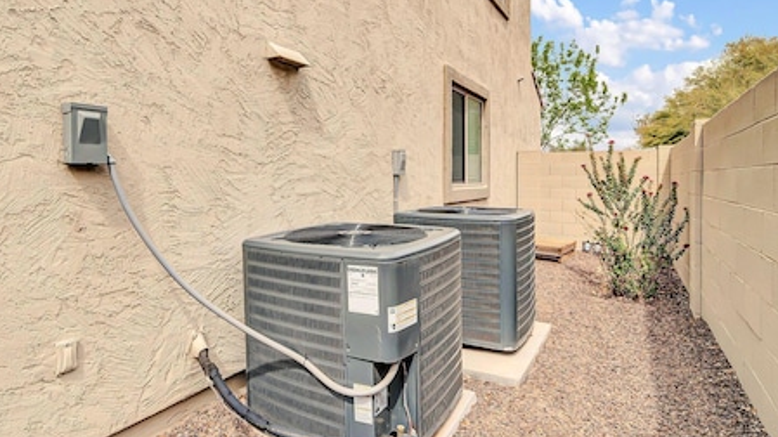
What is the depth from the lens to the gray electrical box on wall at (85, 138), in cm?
194.3
